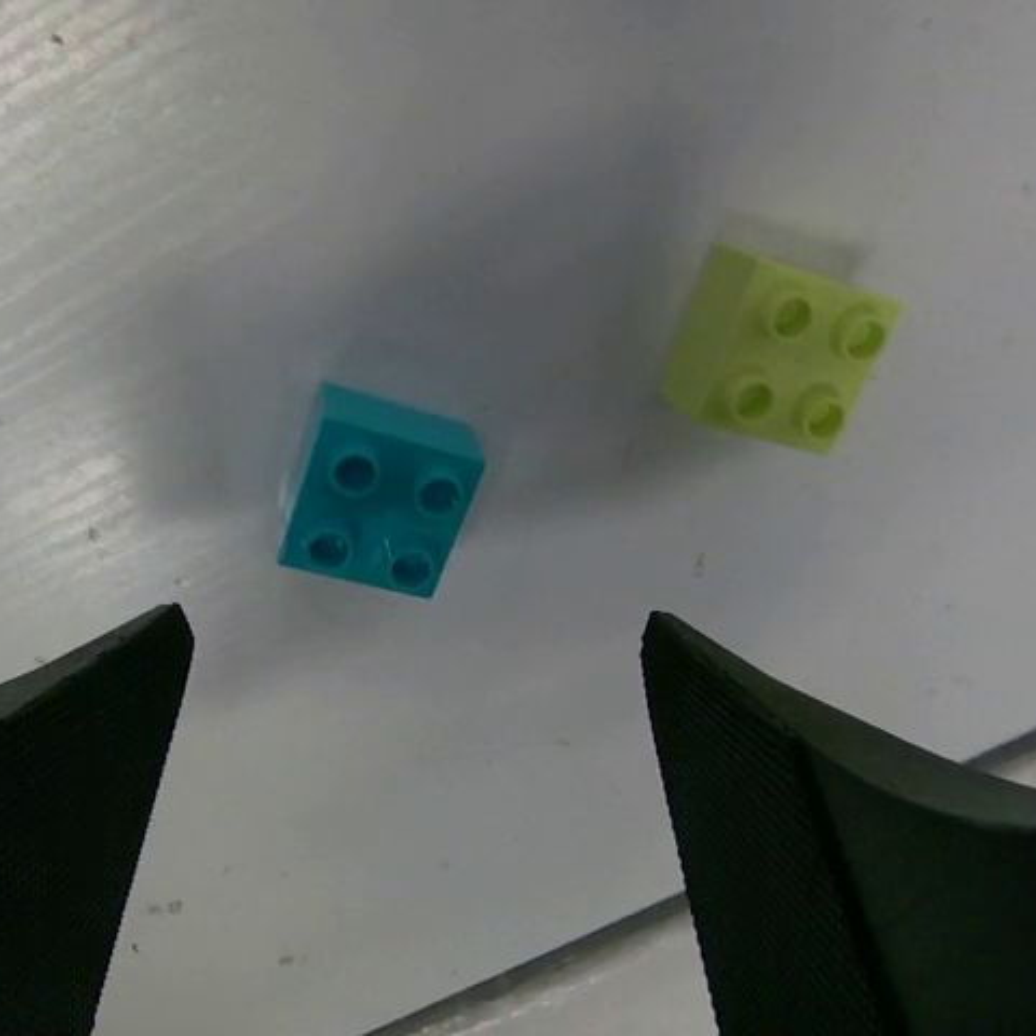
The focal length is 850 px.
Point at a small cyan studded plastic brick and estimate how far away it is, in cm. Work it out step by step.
Location: (383, 493)
Edges: (364, 583), (406, 407)
Size in pixels = sqrt((406 - 364)^2 + (583 - 407)^2) = 181 px
Actual size: about 3.5 cm
Depth = focal length * actual size / size in pixels = 850 * 3.5 / 181 = 16.4 cm
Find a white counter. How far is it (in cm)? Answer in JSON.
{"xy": [80, 260], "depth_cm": 14.6}
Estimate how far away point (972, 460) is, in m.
0.191
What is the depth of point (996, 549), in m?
0.204
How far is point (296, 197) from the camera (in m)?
0.146
